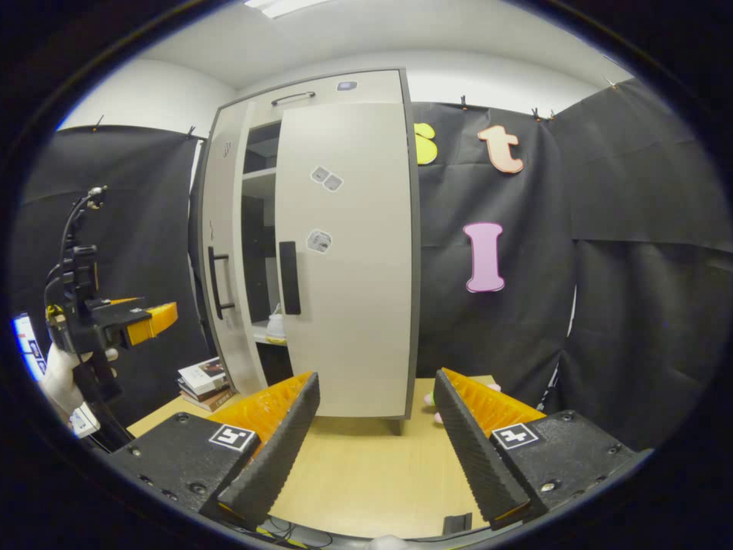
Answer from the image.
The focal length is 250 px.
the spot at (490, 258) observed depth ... 35.4 inches.
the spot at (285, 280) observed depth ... 16.2 inches.
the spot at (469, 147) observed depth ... 33.7 inches.
